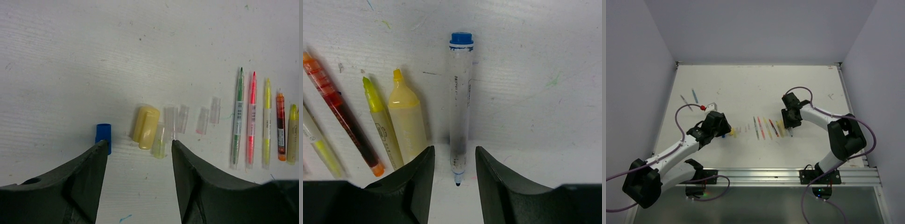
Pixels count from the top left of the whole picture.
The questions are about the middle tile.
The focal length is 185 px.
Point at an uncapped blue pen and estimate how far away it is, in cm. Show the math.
Position in the image: (459, 107)
Edges: (449, 108), (469, 109)
Span in pixels = sqrt((469 - 449)^2 + (109 - 108)^2) = 20 px
Physical span ≈ 1.4 cm
Distance = focal length * physical span / span in pixels = 185 * 1.4 / 20 = 12.9 cm
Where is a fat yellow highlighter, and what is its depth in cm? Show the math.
Position in the image: (408, 126)
Edges: (391, 119), (421, 111)
Span in pixels = sqrt((421 - 391)^2 + (119 - 111)^2) = 31 px
Physical span ≈ 2.3 cm
Distance = focal length * physical span / span in pixels = 185 * 2.3 / 31 = 13.7 cm
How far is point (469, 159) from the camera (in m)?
0.174
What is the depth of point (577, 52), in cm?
12.6
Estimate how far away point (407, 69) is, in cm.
13.0
